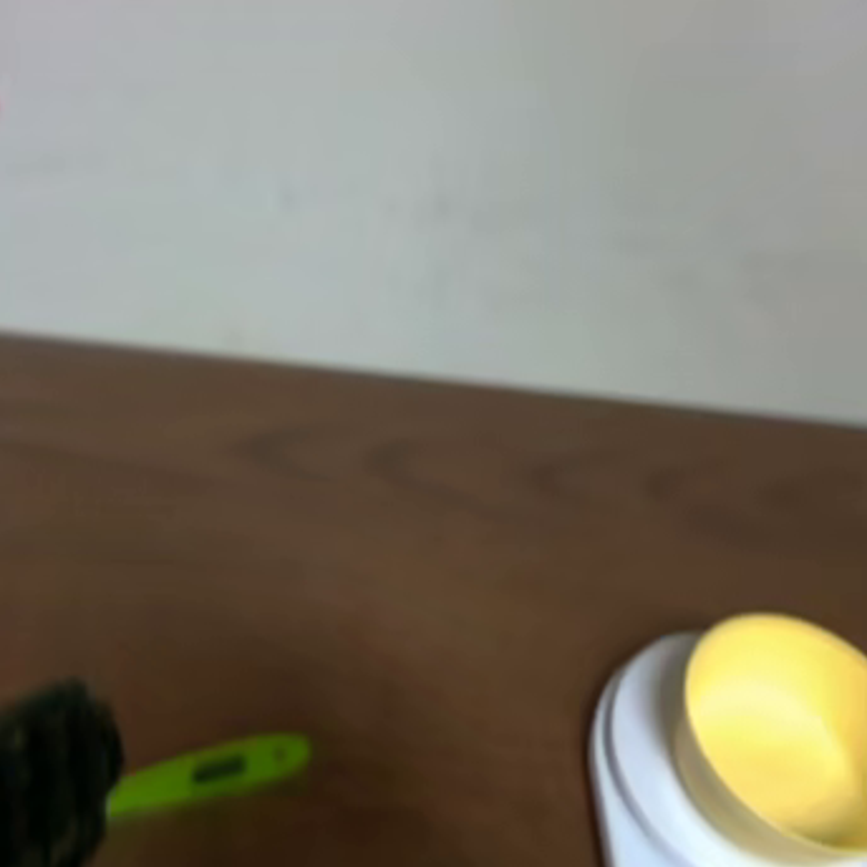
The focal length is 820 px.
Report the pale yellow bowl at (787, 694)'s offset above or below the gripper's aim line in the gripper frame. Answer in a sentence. The up/down offset of the pale yellow bowl at (787, 694) from the tool axis, in the gripper's own frame, is 8.9 in down.
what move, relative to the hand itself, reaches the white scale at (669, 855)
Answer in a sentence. Expressed in the hand's own frame, the displacement to the white scale is 2.9 in to the right, 10.0 in down and 7.0 in forward.
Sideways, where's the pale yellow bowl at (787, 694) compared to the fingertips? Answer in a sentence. Compared with the fingertips, the pale yellow bowl sits off to the side by 5.7 in to the right.
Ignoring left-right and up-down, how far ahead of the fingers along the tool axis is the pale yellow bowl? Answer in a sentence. The pale yellow bowl lies ahead of the gripper tips, along the gripper axis, by 9.8 in.
